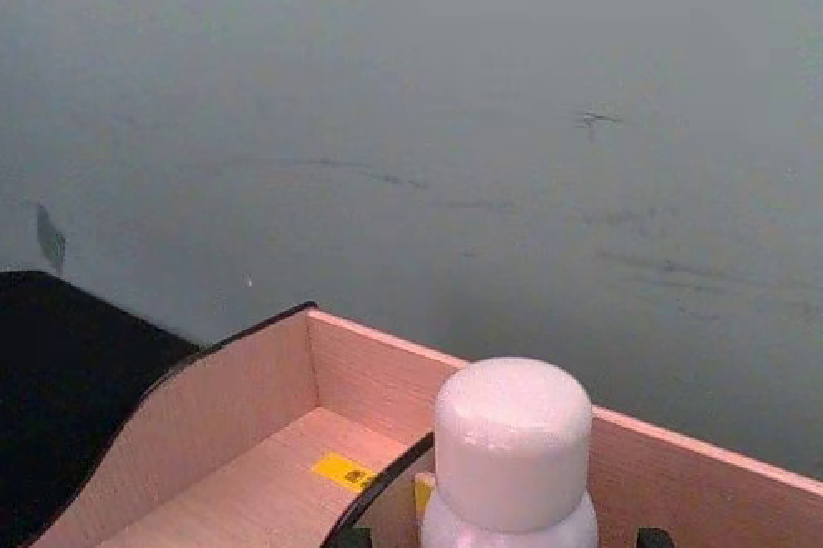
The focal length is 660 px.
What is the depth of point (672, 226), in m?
0.28
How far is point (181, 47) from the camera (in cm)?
42.4
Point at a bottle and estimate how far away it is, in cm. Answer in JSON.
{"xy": [508, 522], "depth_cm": 14.2}
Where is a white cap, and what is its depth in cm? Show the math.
Location: (513, 415)
Edge pixels: (513, 357), (513, 530)
Apparent size = 530 - 357 = 173 px
Actual size: about 3.9 cm
Distance = focal length * actual size / apparent size = 660 * 3.9 / 173 = 14.9 cm
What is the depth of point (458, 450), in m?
0.14
